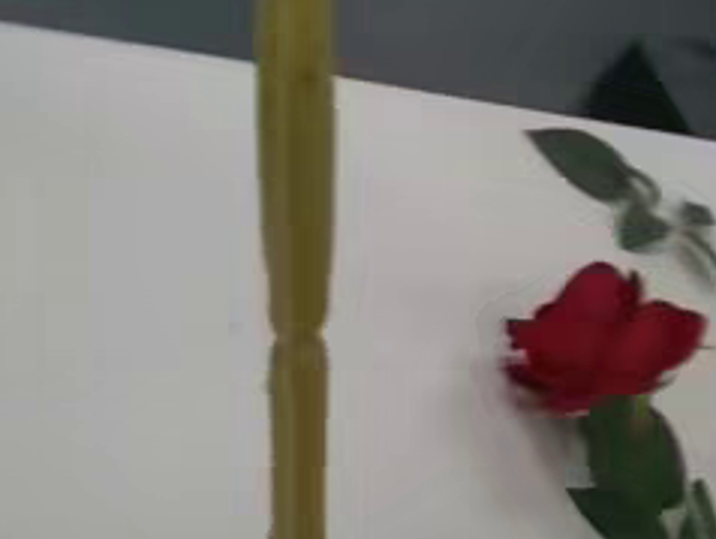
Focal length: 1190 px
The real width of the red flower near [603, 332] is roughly 2.9 in.
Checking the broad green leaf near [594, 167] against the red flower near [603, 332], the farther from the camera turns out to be the broad green leaf.
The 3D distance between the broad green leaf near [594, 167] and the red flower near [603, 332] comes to 10.3 in.
